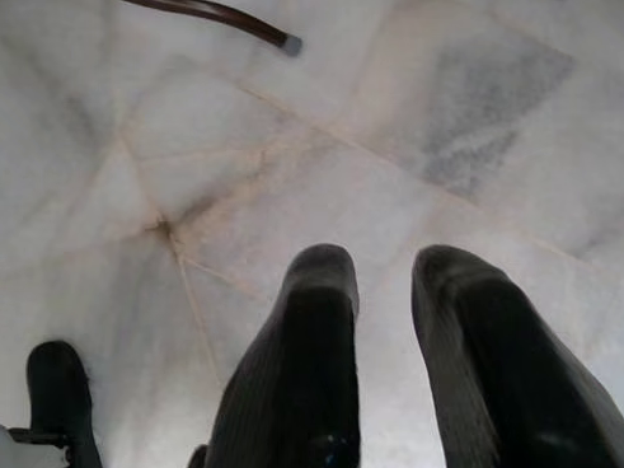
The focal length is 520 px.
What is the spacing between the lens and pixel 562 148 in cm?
69.1

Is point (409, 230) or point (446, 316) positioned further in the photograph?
point (409, 230)

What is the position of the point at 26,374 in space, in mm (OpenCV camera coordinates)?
(-364, 179, 652)

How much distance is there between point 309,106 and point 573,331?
45.5 cm

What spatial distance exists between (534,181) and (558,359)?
682mm

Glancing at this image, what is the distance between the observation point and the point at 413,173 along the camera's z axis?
690 mm

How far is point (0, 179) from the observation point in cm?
70.7

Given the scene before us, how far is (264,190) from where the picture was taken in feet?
2.263

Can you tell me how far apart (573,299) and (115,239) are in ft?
1.989

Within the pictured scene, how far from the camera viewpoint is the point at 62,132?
0.714 meters

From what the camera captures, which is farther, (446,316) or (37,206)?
(37,206)

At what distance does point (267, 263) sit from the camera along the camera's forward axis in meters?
0.675

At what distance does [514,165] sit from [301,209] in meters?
0.290

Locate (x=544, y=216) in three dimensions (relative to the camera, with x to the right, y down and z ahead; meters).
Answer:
(0.307, -0.023, 0.679)

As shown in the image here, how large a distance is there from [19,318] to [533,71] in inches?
30.26

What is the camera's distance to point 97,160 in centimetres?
70.4

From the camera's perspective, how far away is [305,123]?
0.702 meters

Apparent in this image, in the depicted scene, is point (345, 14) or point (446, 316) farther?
point (345, 14)

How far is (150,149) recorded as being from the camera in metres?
0.703

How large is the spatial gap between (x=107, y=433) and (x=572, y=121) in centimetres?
73.4

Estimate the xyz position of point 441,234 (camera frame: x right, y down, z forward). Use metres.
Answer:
(0.171, 0.001, 0.678)
